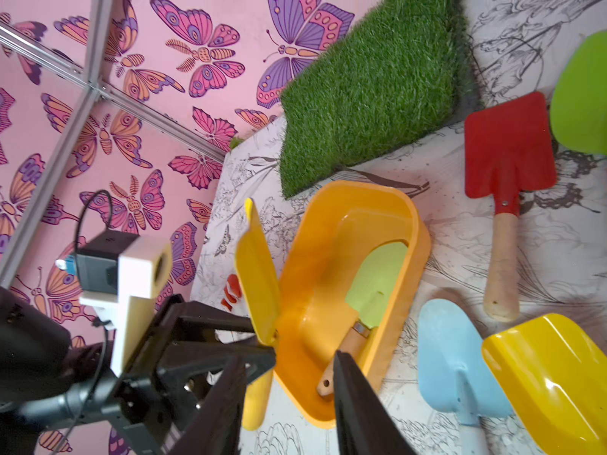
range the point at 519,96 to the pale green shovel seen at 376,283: 24 centimetres
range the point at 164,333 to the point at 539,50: 44 centimetres
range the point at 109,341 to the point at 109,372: 2 centimetres
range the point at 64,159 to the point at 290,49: 60 centimetres
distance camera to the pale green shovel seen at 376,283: 32 centimetres
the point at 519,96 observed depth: 28 centimetres
